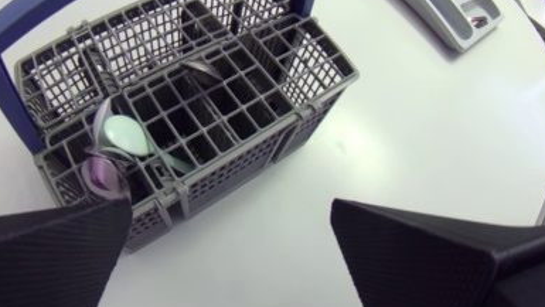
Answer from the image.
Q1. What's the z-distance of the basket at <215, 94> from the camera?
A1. About 0.199 meters.

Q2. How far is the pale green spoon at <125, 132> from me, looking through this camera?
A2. About 0.163 meters.

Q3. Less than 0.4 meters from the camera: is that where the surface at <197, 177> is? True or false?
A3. True.

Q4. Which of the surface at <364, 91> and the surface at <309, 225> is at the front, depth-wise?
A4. The surface at <309, 225>.

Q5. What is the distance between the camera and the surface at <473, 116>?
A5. About 0.411 meters.

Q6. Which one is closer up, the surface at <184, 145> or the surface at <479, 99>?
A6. The surface at <184, 145>.

